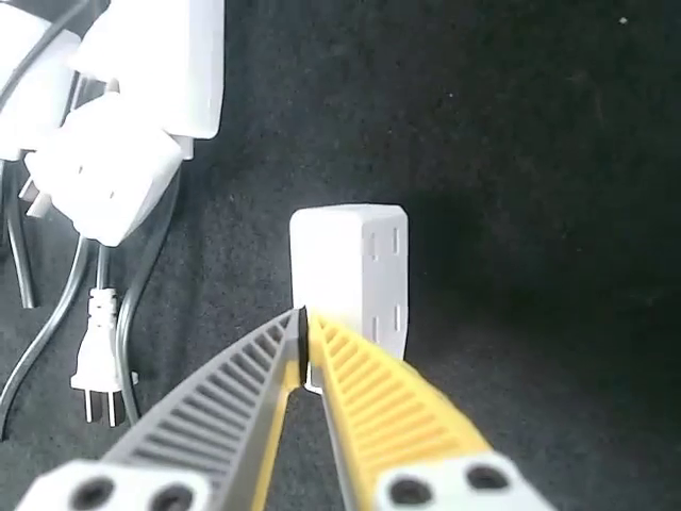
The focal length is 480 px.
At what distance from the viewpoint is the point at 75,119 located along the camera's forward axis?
162 millimetres

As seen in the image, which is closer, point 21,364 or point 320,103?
point 320,103

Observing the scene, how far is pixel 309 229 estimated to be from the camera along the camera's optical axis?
4.97 inches

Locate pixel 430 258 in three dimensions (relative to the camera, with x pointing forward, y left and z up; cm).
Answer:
(14.0, -3.0, -0.2)

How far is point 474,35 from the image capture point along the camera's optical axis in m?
0.13

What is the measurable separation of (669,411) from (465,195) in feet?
0.24

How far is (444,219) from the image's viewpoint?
0.14 metres

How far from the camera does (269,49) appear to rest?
16.0 centimetres

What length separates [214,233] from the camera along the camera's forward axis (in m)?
0.17

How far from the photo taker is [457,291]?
138mm

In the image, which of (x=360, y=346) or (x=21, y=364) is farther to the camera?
(x=21, y=364)

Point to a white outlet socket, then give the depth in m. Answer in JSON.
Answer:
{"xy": [351, 277], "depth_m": 0.121}

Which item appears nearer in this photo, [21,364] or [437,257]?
[437,257]

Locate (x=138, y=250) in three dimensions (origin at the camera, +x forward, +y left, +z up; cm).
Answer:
(18.8, 7.3, 0.0)

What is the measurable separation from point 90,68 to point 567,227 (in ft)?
0.54

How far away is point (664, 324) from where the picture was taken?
118 millimetres

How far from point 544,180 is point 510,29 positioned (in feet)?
0.14

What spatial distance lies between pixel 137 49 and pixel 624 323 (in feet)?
0.52
